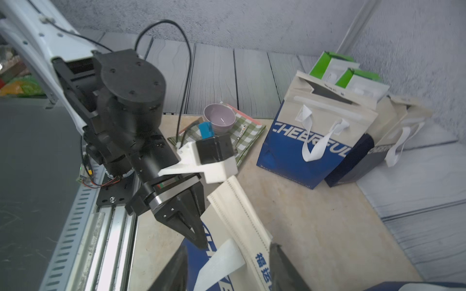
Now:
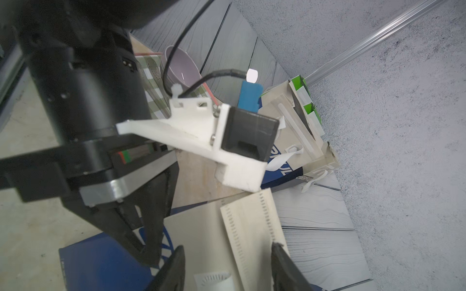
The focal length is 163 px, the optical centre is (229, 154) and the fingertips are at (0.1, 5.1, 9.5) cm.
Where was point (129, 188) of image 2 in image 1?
[165, 198]
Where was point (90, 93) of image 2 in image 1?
[148, 164]
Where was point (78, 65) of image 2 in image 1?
[142, 156]
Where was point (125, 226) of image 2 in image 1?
[186, 227]
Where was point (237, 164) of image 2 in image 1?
[208, 169]
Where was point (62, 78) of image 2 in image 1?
[138, 164]
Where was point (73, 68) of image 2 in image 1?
[140, 159]
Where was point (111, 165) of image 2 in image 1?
[153, 190]
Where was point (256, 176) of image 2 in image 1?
[220, 171]
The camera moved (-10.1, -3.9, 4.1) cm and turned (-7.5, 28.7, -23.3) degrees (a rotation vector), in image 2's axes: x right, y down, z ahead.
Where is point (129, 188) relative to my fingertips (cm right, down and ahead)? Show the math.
Same point in image 1: (165, 198)
Lens distortion: small
Without the rotation = (165, 198) rotated by (7.5, -28.7, 23.3) degrees = (23, 128)
Parallax in x = 23 − 129 = -106 px
Pixels from centre = 23 − 229 = -206 px
Depth = (focal length × move right − pixels from centre × move ahead) / parallax = (163 × (-10.1) − (-206) × 4.1) / (-106) = (-1646.3 − (-844.6)) / (-106) = -801.7 / (-106) = 7.6 cm
Right of the camera = (x − centre x) × depth / focal length = (129 − 229) × 7.6 / 163 = -4.7 cm
Down from the camera = (y − centre y) × depth / focal length = (188 − 154) × 7.6 / 163 = 1.6 cm
From the fingertips = (right, down, depth) − fingertips = (-4.7, 1.6, 7.6) − (0.1, 5.1, 9.5) = (-4.8, -3.5, -1.9) cm
Between the fingers? no
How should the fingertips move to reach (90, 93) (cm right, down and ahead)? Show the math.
Same point in image 1: (148, 164)
Lens distortion: small
Without the rotation = (148, 164) rotated by (7.5, -28.7, 23.3) degrees = (5, 67)
Parallax in x = 5 − 90 = -85 px
Pixels from centre = 5 − 229 = -224 px
Depth = (focal length × move right − pixels from centre × move ahead) / parallax = (163 × (-10.1) − (-224) × 4.1) / (-85) = (-1646.3 − (-918.4)) / (-85) = -727.9 / (-85) = 8.6 cm
Right of the camera ≈ -7.4 cm
Down from the camera ≈ -3.0 cm
From the fingertips = (right, down, depth) − fingertips = (-7.4, -3.0, 8.6) − (0.1, 5.1, 9.5) = (-7.5, -8.1, -0.9) cm
Between the fingers? no
